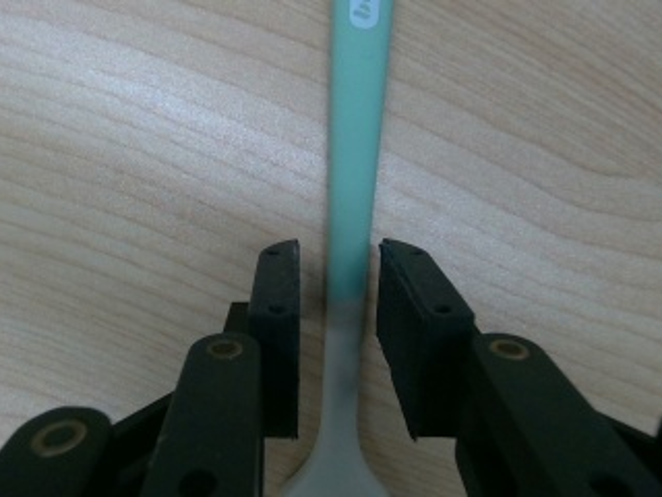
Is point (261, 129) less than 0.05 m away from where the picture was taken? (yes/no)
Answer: No.
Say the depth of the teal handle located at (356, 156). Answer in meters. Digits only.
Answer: 0.099
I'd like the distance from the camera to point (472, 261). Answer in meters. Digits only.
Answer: 0.120
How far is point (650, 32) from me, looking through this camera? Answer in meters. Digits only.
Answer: 0.122
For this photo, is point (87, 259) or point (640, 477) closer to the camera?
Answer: point (640, 477)
